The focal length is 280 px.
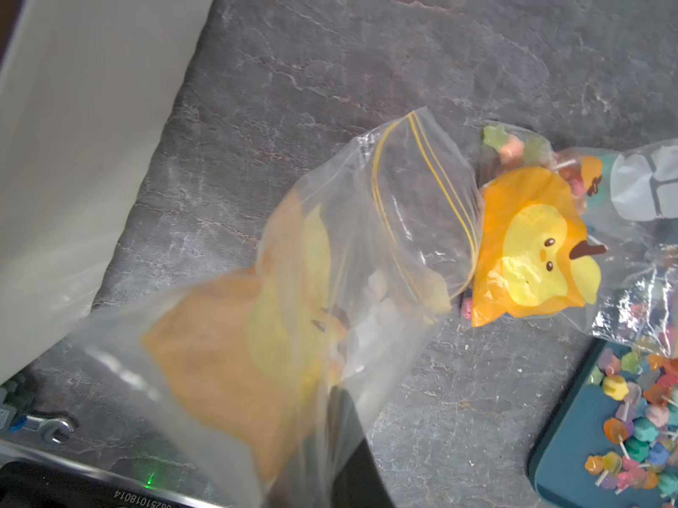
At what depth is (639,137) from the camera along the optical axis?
0.963 ft

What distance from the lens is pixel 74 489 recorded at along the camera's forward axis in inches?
8.81

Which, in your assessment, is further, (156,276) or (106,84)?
(156,276)

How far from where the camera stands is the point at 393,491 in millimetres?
287

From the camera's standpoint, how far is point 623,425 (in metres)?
0.336

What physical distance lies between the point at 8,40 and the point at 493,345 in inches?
13.76

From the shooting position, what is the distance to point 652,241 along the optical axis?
246 millimetres

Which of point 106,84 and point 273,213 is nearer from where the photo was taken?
point 106,84

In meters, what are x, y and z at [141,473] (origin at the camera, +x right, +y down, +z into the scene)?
(-0.161, 0.167, 0.228)

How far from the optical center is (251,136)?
0.207 m

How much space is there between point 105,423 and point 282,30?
1.009 ft

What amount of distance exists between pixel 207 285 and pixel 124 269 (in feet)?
0.192

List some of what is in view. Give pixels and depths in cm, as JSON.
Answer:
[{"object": "small wrench", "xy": [52, 429], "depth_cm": 20.4}]

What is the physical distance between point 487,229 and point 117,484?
1.194 ft

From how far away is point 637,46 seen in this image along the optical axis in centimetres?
27.5

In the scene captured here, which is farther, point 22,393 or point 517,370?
point 517,370

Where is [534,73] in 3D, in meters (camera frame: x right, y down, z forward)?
(0.171, -0.149, 0.254)

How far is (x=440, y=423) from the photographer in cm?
28.8
